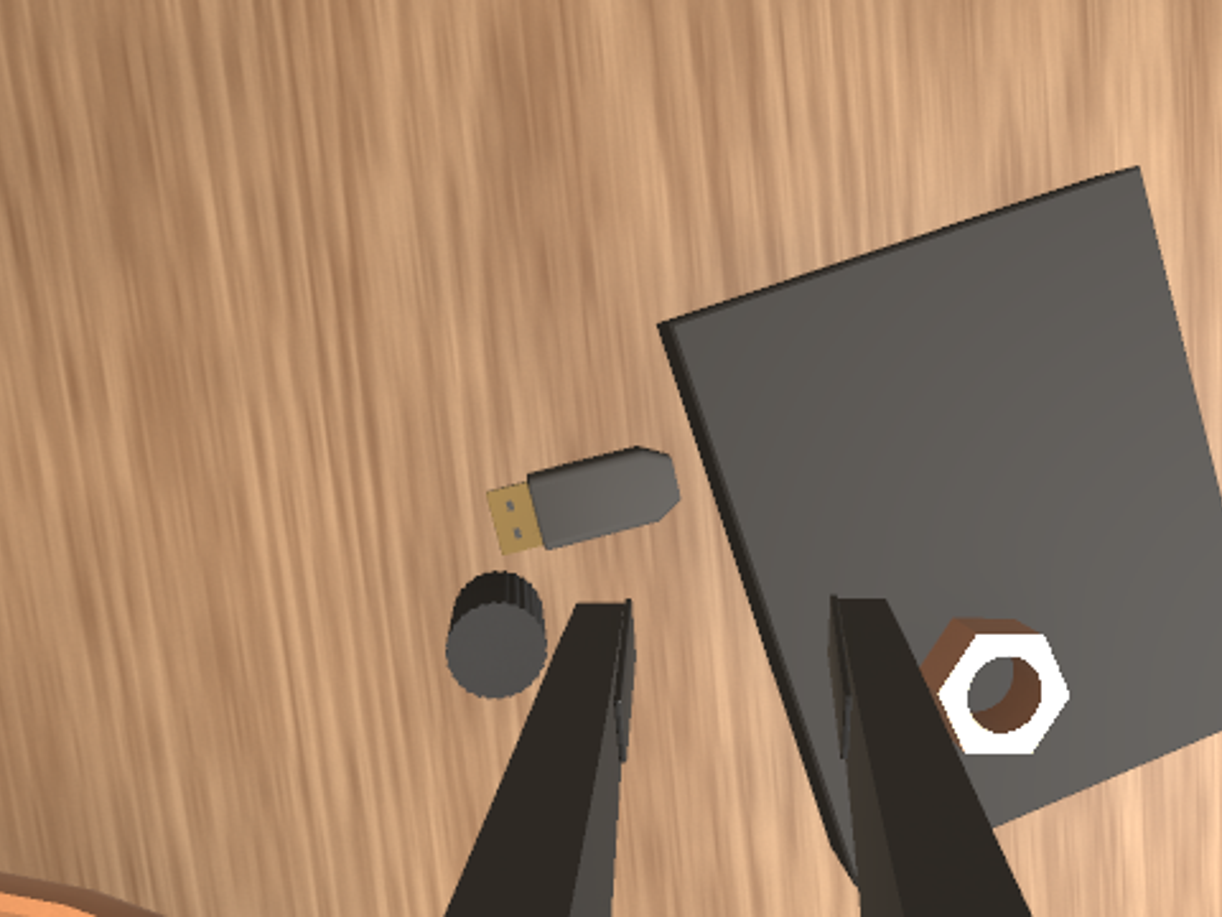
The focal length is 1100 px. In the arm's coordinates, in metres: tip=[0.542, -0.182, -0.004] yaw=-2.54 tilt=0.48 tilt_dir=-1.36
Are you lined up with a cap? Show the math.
Cap: at (497, 635)
Where the gripper would land: (646, 511)
Gap right in the image ≈ -0.032 m
Gap up in the image ≈ -0.020 m
Image right, in the arm's axes = (cos(yaw), sin(yaw)) = (cos(-2.54), sin(-2.54)) = (-0.824, -0.566)
Image up, in the arm's axes = (-sin(yaw), cos(yaw)) = (0.566, -0.824)
Move = gap right × image right + gap up × image up = -0.032 × (-0.824, -0.566) + (-0.020) × (0.566, -0.824) = (0.015, 0.035) m
New position = tip + move = (0.542, -0.182) + (0.015, 0.035) = (0.557, -0.147) m
Distance to move = √(0.015² + 0.035²) = 0.038 m
Lined up (within 0.02 m)? 0.038 ≥ 0.02, so no
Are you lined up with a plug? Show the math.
Plug: at (584, 500)
Where the gripper would land: (646, 511)
Gap right in the image ≈ -0.014 m
Gap up in the image ≈ 0.003 m
Image right, in the arm's axes = (cos(yaw), sin(yaw)) = (cos(-2.54), sin(-2.54)) = (-0.824, -0.566)
Image up, in the arm's axes = (-sin(yaw), cos(yaw)) = (0.566, -0.824)
Move = gap right × image right + gap up × image up = -0.014 × (-0.824, -0.566) + 0.003 × (0.566, -0.824) = (0.013, 0.005) m
New position = tip + move = (0.542, -0.182) + (0.013, 0.005) = (0.555, -0.177) m
Distance to move = √(0.013² + 0.005²) = 0.014 m
Lined up (within 0.02 m)? 0.014 < 0.02, so yes
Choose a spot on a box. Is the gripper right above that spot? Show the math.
Box: at (983, 482)
Where the gripper would land: (646, 511)
Gap right in the image ≈ 0.072 m
Gap up in the image ≈ 0.004 m
Image right, in the arm's axes = (cos(yaw), sin(yaw)) = (cos(-2.54), sin(-2.54)) = (-0.824, -0.566)
Image up, in the arm's axes = (-sin(yaw), cos(yaw)) = (0.566, -0.824)
Move = gap right × image right + gap up × image up = 0.072 × (-0.824, -0.566) + 0.004 × (0.566, -0.824) = (-0.057, -0.044) m
New position = tip + move = (0.542, -0.182) + (-0.057, -0.044) = (0.485, -0.226) m
Distance to move = √((-0.057)² + (-0.044)²) = 0.072 m
Lined up (within 0.02 m)? 0.072 ≥ 0.02, so no
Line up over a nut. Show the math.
Nut: at (1017, 704)
Where the gripper would land: (646, 511)
Gap right in the image ≈ 0.078 m
Gap up in the image ≈ -0.044 m
Image right, in the arm's axes = (cos(yaw), sin(yaw)) = (cos(-2.54), sin(-2.54)) = (-0.824, -0.566)
Image up, in the arm's axes = (-sin(yaw), cos(yaw)) = (0.566, -0.824)
Move = gap right × image right + gap up × image up = 0.078 × (-0.824, -0.566) + (-0.044) × (0.566, -0.824) = (-0.089, -0.008) m
New position = tip + move = (0.542, -0.182) + (-0.089, -0.008) = (0.453, -0.190) m
Distance to move = √((-0.089)² + (-0.008)²) = 0.089 m
Lined up to begin with (within 0.02 m)? 0.089 ≥ 0.02, so no
